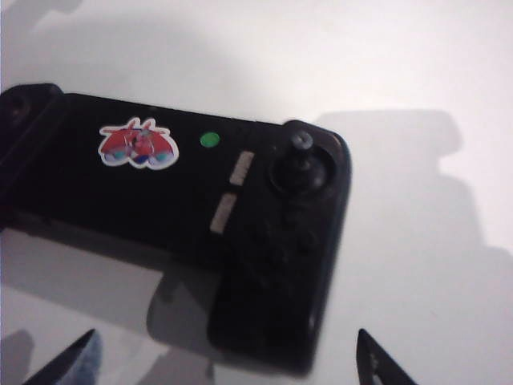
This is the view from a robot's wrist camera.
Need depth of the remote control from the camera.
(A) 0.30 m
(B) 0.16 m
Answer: B
